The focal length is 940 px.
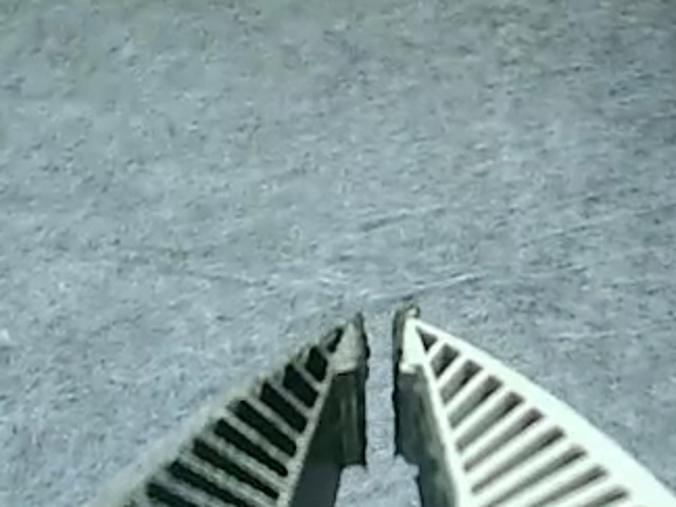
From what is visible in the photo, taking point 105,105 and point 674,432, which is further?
point 105,105

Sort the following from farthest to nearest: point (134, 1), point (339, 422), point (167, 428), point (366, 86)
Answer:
point (134, 1), point (366, 86), point (167, 428), point (339, 422)

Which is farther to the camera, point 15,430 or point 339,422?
point 15,430

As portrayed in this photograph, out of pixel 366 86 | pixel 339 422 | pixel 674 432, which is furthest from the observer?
pixel 366 86

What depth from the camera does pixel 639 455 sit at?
21.6 centimetres

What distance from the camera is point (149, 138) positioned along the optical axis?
0.999ft

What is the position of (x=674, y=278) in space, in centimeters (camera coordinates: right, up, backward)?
(8.7, -0.7, -23.9)

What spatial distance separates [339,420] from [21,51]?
0.262 m

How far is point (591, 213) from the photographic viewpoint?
0.255 metres

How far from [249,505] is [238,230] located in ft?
0.598

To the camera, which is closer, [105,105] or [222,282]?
[222,282]

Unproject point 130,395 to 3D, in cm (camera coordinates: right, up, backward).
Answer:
(-5.3, -3.7, -25.3)

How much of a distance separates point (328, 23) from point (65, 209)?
0.345 feet

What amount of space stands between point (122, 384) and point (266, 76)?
113 mm

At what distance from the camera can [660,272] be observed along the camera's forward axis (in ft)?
0.790

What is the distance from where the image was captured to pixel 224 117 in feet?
0.995

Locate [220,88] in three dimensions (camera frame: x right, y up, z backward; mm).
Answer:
(-39, 54, -311)

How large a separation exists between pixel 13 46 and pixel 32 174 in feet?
0.211

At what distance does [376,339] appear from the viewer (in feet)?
0.810

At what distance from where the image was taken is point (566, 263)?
0.248m

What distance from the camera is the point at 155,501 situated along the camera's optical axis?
9.8 cm

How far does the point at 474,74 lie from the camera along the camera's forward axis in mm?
293

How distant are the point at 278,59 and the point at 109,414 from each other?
0.129 metres
